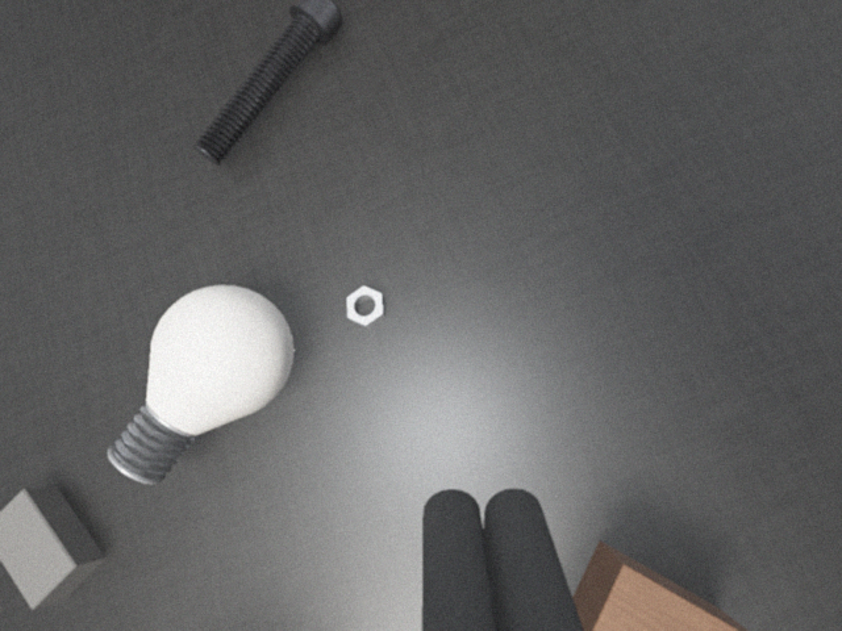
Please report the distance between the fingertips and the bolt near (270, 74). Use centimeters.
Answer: 25.2 cm.
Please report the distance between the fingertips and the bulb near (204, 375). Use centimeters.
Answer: 13.9 cm.
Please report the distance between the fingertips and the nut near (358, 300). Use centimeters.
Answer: 16.2 cm.
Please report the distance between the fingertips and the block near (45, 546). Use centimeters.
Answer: 22.5 cm.
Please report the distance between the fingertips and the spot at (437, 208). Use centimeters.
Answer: 18.4 cm.
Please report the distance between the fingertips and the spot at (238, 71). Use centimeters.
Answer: 28.6 cm.
